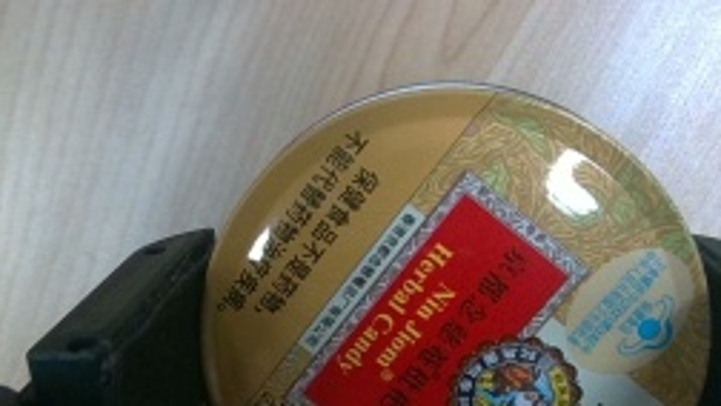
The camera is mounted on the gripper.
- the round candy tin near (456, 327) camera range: 3.1 inches
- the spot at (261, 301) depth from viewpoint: 3.2 inches
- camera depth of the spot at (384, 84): 6.1 inches
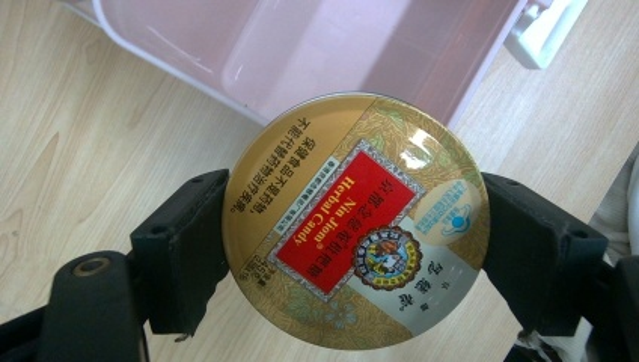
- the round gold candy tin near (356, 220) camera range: 3.2 inches
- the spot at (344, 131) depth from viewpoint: 3.1 inches
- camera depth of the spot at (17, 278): 10.9 inches
